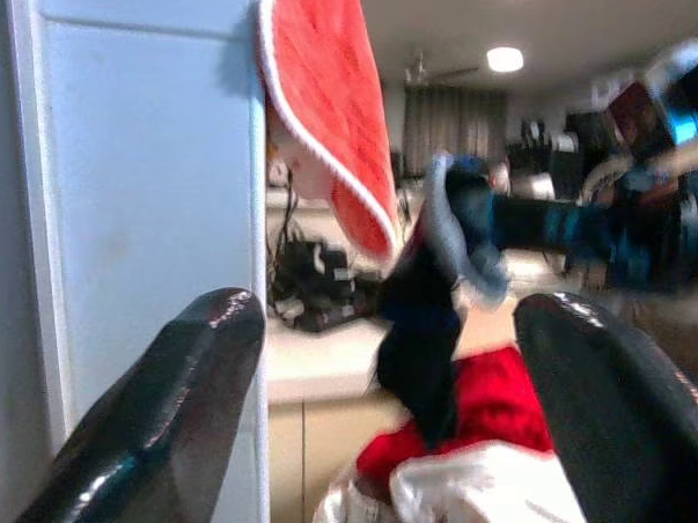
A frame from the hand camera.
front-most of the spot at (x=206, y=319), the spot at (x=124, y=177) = The spot at (x=206, y=319).
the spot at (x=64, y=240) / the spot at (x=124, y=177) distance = 5.8 cm.
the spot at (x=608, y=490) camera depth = 6.9 cm.
